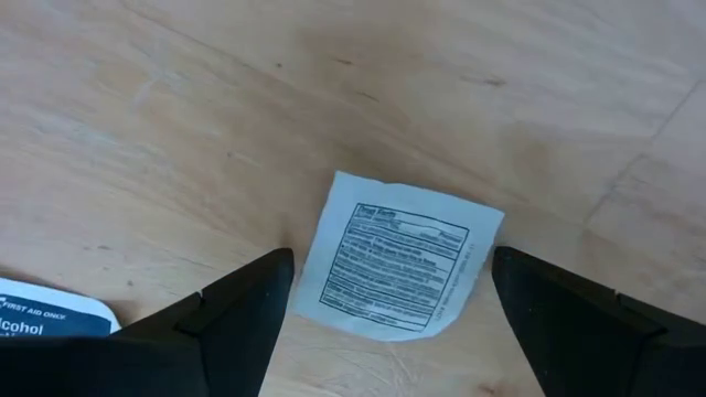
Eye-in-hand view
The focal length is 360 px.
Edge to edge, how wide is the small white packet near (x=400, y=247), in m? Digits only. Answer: 0.045
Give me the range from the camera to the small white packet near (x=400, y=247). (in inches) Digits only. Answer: 3.7
